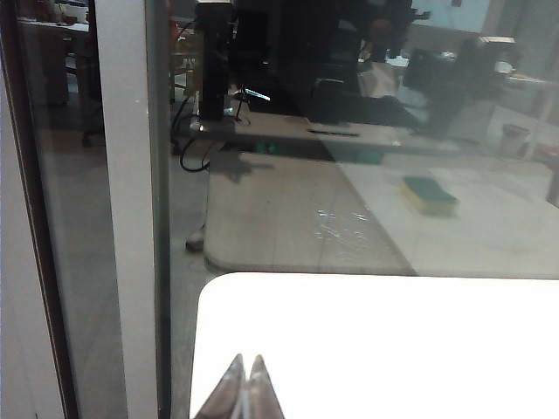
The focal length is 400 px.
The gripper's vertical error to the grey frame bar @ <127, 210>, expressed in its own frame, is 0.095 m down.
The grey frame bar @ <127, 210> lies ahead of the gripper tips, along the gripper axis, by 0.249 m.
